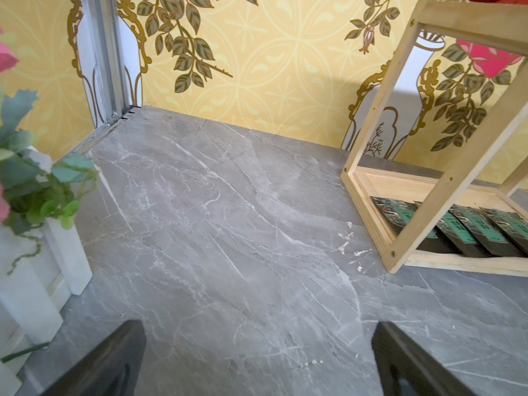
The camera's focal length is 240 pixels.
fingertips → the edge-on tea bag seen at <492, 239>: 0.38 metres.
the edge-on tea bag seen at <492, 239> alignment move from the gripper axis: 0.31 metres to the right, then 0.10 metres down.
